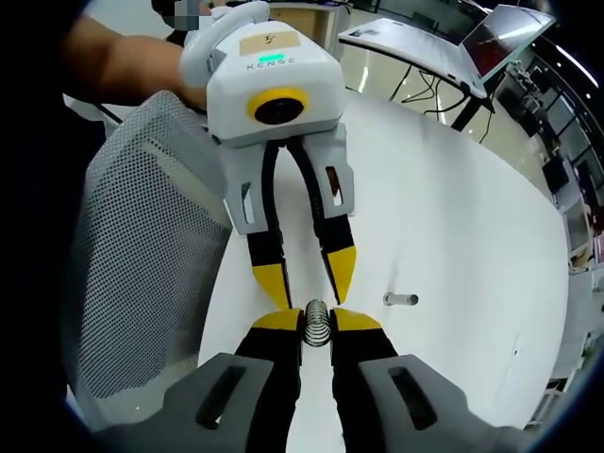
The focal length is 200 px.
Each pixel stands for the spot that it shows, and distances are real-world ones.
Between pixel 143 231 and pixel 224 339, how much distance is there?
15.1cm

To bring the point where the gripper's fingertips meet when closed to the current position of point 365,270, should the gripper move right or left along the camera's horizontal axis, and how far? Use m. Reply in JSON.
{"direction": "right", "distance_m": 0.064}

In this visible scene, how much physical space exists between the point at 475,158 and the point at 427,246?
0.290m

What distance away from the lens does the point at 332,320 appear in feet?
0.323

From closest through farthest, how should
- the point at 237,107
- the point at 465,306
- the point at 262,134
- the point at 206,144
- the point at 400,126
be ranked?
the point at 237,107, the point at 262,134, the point at 206,144, the point at 465,306, the point at 400,126

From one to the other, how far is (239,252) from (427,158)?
342mm

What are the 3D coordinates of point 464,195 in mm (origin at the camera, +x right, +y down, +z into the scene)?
(281, -52, 280)

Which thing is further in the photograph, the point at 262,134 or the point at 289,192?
the point at 289,192

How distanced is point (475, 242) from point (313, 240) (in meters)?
0.274

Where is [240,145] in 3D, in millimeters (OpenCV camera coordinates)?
(-43, -49, 112)

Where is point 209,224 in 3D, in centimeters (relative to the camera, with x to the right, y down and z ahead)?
(-13.7, -0.1, 25.3)

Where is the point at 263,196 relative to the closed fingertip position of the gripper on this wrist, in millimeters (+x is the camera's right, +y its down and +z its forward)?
(-33, -80, 1)

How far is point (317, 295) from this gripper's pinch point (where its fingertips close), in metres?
0.094

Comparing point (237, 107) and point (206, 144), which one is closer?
point (237, 107)

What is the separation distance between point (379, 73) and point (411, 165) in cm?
222.2

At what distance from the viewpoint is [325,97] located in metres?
0.074

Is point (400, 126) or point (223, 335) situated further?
point (400, 126)

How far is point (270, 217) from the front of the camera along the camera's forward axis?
0.130 m

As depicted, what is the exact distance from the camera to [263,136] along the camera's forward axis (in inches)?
4.07

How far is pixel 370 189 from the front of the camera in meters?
0.269

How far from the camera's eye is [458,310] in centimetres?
21.3

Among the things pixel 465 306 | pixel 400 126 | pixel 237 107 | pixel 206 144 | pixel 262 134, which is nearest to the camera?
pixel 237 107

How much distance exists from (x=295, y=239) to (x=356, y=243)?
0.074m

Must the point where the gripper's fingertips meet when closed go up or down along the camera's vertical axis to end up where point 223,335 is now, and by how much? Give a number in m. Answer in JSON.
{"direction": "down", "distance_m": 0.069}

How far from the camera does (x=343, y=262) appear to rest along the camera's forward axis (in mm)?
136

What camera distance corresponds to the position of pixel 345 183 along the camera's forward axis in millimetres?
130

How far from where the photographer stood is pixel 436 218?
0.260 metres
